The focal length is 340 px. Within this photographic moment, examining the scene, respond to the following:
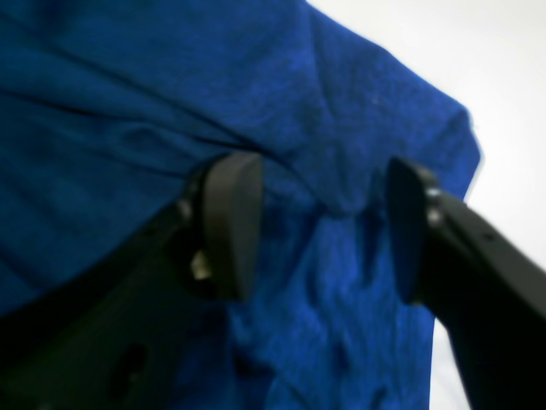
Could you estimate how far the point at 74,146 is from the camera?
13.1 centimetres

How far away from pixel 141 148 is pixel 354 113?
7.8 centimetres

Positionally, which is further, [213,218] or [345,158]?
[345,158]

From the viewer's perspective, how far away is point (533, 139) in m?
0.138

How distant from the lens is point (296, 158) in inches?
4.87

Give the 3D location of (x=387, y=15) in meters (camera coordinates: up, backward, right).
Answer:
(0.076, -0.132, 0.046)

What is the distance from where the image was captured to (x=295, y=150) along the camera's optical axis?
0.123m

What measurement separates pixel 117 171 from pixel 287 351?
9.3cm

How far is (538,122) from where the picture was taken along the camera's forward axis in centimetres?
13.7

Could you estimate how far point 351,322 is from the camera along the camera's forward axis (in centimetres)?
13.1

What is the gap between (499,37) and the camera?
13.2 cm

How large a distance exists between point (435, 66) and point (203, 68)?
3.65 inches

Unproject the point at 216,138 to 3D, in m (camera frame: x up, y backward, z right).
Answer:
(0.024, -0.126, -0.020)

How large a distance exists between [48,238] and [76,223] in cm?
1.2

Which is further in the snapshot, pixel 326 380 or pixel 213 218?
pixel 326 380

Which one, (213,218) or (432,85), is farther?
(432,85)

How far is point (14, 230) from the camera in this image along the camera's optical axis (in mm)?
136

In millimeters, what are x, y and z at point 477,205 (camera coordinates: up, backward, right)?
(0, -143, 94)

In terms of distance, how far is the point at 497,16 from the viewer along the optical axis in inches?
5.13

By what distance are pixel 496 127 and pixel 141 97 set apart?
14.5 cm

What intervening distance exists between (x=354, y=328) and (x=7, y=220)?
0.443 feet
